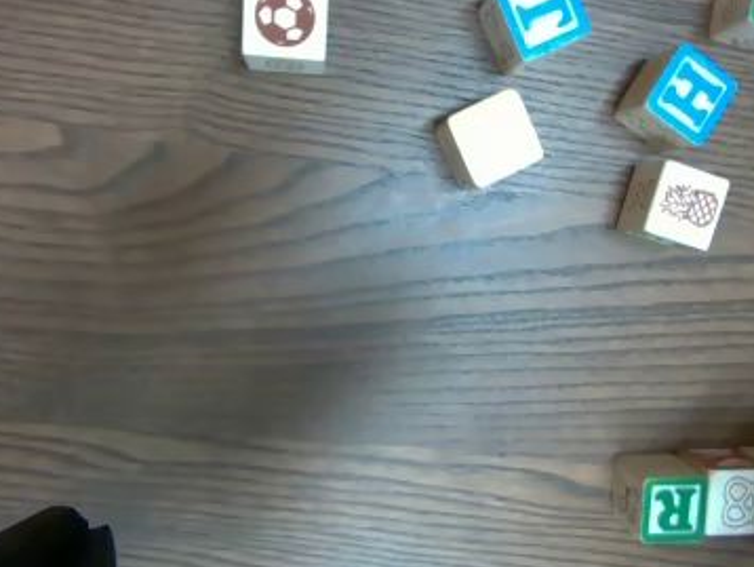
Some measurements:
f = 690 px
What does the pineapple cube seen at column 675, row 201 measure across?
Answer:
4.0 cm
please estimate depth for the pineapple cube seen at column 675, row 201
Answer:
27.9 cm
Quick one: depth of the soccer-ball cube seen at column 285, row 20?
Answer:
24.8 cm
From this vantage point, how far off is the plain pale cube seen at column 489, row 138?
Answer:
26.4 cm
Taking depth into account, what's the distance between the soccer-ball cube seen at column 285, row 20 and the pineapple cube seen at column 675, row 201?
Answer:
16.7 cm
